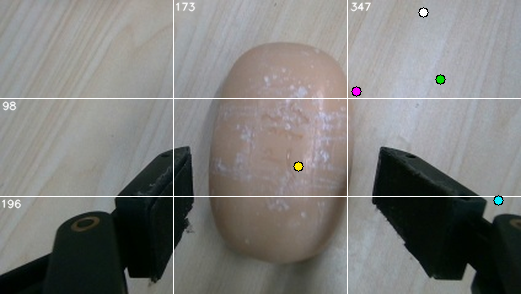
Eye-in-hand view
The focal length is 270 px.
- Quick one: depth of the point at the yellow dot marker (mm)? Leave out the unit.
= 99
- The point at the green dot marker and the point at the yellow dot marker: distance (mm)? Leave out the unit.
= 88
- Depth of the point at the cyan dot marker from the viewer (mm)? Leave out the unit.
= 121
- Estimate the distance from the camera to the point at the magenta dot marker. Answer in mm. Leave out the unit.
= 129
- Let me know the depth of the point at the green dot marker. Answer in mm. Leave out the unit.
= 128
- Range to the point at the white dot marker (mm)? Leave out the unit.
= 132
